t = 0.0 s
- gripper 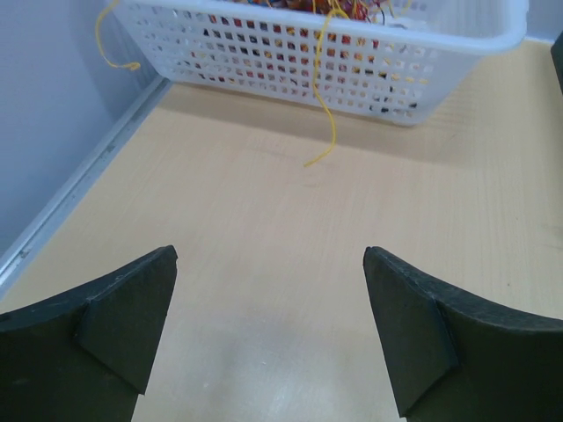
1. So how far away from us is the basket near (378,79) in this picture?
27.4 cm
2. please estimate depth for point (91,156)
32.6 cm
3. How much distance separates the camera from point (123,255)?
24.9 cm
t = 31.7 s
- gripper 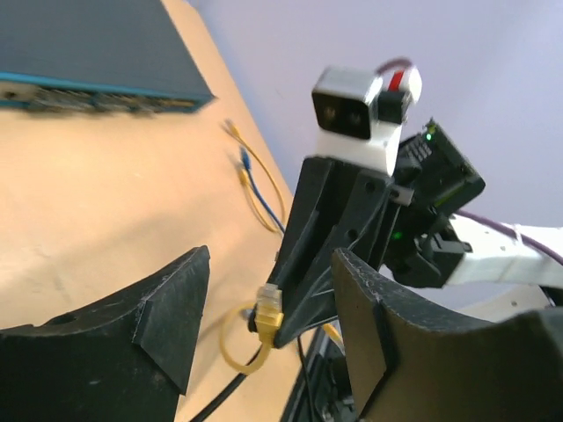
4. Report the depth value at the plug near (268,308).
19.1 cm
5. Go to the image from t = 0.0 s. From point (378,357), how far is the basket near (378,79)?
20.7 cm
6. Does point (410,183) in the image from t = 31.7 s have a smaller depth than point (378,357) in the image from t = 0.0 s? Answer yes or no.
no
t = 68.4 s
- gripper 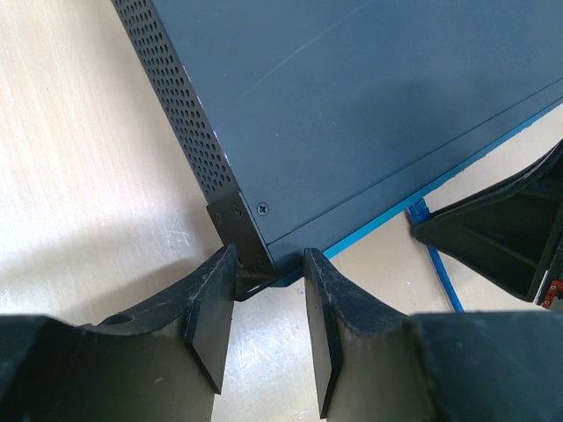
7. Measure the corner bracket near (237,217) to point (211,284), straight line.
5.8 cm
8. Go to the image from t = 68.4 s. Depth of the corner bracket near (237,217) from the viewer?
15.6 cm
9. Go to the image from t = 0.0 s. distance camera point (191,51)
30.5 cm
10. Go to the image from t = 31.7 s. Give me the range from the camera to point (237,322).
42.4 cm
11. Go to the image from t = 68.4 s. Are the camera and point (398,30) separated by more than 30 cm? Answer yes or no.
no
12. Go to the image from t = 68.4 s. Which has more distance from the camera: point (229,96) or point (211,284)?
point (229,96)
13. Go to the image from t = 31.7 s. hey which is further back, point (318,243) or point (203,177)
point (203,177)
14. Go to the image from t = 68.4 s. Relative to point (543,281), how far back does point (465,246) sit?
3.7 cm
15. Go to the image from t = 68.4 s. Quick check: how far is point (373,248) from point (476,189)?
13.6 cm
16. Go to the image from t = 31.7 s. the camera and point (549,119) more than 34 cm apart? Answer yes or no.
yes
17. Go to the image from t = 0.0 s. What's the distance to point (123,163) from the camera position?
29.7 cm
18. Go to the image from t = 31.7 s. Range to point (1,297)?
21.7 cm
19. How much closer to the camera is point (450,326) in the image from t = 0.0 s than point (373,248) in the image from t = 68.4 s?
15.3 cm
